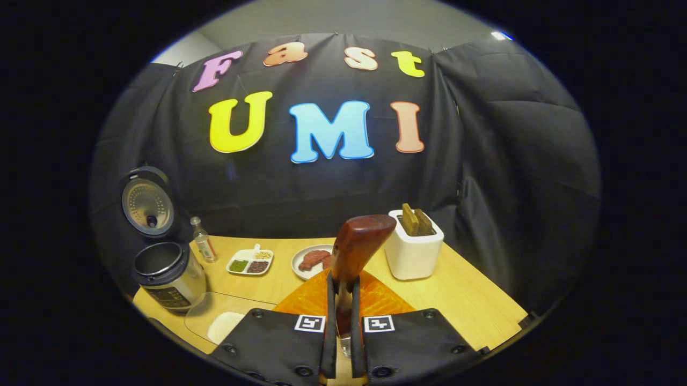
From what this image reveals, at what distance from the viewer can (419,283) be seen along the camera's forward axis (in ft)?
1.27

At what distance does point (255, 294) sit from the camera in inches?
13.85

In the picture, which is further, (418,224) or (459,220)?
(459,220)

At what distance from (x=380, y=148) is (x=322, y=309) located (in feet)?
2.48

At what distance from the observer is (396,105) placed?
70.6 centimetres

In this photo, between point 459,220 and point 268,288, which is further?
point 459,220

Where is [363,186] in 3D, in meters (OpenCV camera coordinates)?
(0.086, -0.046, 0.761)

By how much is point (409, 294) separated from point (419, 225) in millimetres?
210

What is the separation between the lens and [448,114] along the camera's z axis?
73.2 cm

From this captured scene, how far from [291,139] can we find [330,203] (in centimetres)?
35.8

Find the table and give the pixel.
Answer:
[472, 305]

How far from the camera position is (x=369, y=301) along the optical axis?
0.09 metres

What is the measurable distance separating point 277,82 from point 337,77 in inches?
11.26

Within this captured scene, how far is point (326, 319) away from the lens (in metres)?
0.07

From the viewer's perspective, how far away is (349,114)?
680mm

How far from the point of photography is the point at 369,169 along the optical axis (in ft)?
2.46

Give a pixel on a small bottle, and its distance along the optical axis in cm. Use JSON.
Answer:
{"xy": [203, 246], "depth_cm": 42.6}

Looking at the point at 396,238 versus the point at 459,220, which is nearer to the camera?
the point at 396,238

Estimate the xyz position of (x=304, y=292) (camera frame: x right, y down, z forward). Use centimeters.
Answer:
(-2.5, 7.1, 9.3)
